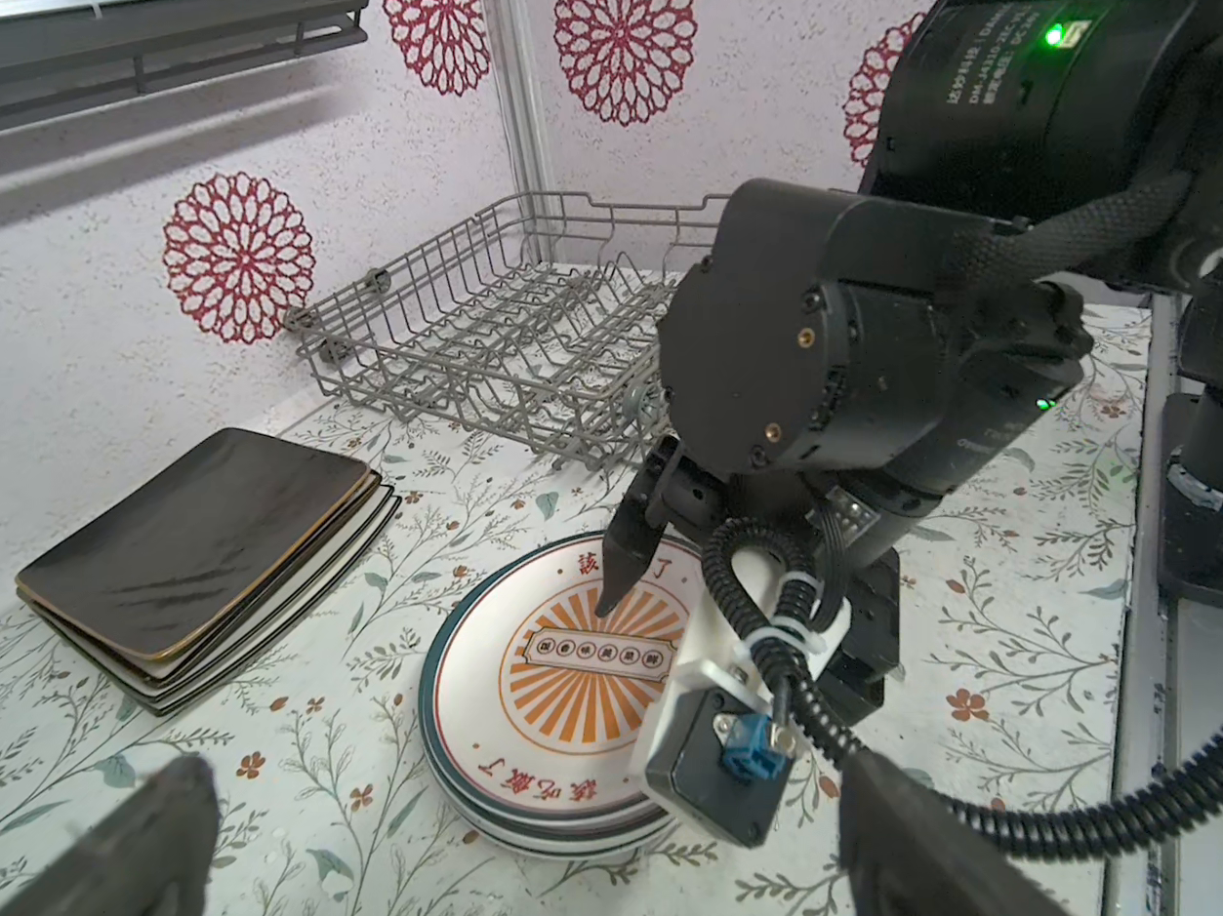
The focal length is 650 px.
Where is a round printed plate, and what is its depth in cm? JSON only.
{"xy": [543, 680], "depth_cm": 37.7}
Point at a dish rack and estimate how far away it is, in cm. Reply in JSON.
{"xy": [497, 331], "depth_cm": 82.8}
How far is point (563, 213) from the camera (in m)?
1.02
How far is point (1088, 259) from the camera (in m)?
0.16
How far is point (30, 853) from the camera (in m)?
0.38
